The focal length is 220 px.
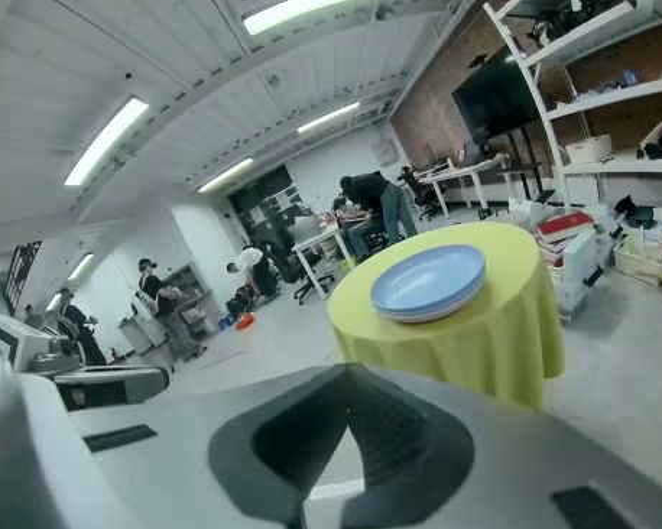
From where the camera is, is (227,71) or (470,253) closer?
(470,253)

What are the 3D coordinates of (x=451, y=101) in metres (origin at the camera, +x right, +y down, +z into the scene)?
(1.783, -2.482, 2.531)

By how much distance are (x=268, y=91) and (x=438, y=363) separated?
3.510 meters

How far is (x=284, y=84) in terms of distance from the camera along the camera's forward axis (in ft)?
8.189

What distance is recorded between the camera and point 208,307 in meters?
3.654

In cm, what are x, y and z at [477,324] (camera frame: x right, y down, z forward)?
(23.6, 10.0, 30.3)

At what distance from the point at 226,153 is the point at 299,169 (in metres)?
1.711

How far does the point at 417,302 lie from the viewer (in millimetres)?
420

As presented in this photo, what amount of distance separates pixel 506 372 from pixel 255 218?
549.0cm

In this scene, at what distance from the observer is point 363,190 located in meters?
2.752

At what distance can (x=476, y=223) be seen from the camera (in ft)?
2.136

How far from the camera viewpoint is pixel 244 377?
6.154 feet

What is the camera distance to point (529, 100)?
1102 mm

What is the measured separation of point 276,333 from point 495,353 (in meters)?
2.438

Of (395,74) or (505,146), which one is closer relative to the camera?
(505,146)

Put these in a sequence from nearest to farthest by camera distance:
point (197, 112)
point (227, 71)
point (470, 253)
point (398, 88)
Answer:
point (470, 253) → point (227, 71) → point (197, 112) → point (398, 88)

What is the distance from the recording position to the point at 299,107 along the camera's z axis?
334.0 centimetres

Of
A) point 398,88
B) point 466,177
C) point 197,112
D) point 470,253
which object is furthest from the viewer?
point 398,88

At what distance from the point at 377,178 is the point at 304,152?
9.364ft

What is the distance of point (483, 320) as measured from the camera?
0.988ft

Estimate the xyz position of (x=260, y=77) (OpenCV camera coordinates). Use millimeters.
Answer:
(-911, -2276, 2136)

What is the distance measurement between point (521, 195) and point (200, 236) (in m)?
5.277

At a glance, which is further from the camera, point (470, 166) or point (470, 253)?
point (470, 166)
